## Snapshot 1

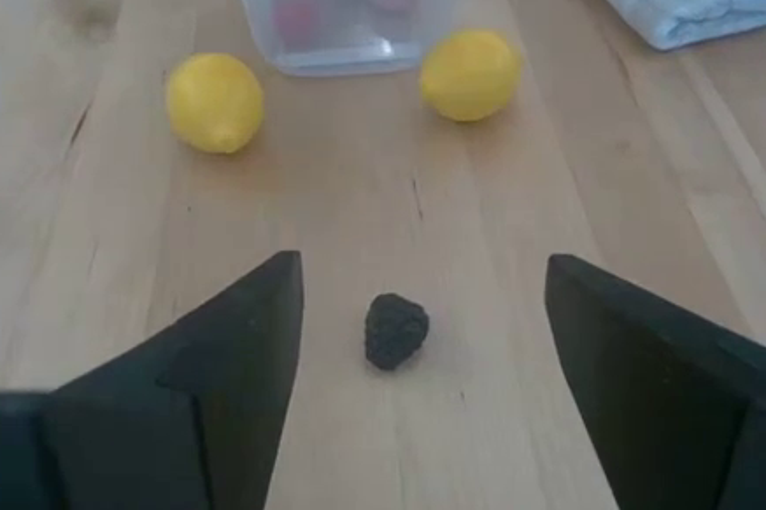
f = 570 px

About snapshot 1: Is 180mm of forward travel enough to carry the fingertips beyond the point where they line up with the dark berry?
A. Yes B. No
A. Yes
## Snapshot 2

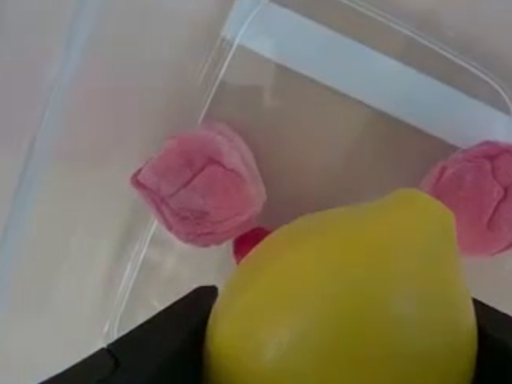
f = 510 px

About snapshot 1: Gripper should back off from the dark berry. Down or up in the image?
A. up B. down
A. up
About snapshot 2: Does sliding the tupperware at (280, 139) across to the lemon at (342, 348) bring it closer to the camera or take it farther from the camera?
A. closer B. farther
A. closer
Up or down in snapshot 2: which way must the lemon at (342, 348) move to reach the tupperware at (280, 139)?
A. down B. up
B. up
